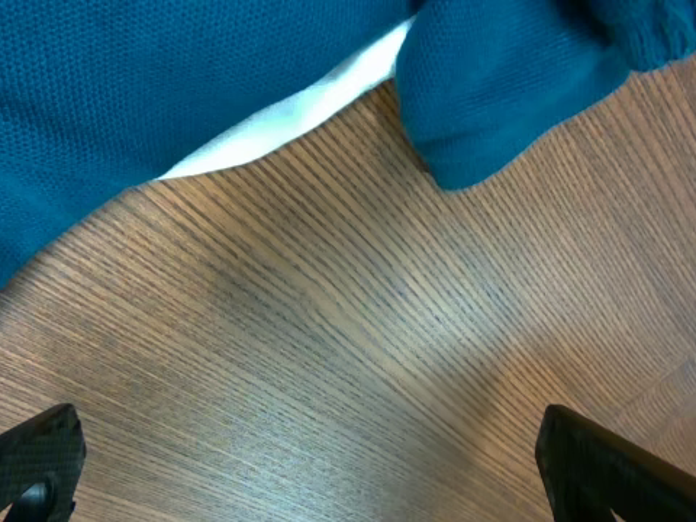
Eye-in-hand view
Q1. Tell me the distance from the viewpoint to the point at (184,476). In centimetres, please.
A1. Maybe 16.3cm.

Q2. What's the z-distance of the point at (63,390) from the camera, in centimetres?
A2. Depth: 13.5cm.

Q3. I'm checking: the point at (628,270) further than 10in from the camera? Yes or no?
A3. No.

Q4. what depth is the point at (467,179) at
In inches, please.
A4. About 5.1in.

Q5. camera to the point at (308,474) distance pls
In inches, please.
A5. That's 7.1in.

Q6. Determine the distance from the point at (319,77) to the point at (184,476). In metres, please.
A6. That's roughly 0.142m.

